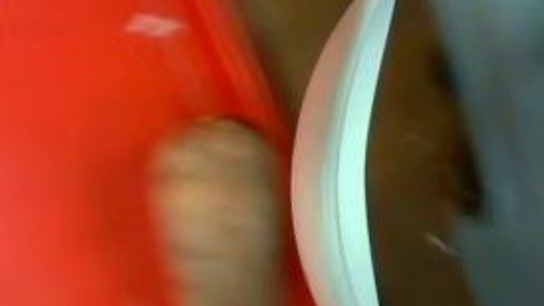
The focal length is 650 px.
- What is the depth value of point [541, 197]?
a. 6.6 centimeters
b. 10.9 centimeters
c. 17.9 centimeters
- c
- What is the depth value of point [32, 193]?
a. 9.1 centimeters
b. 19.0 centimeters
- b
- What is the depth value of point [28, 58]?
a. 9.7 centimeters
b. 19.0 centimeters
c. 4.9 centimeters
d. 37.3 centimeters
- b
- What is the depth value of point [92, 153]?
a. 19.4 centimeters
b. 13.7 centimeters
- a
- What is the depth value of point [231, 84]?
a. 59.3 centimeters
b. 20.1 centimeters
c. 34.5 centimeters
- b
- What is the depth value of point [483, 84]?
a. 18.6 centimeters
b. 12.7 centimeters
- a
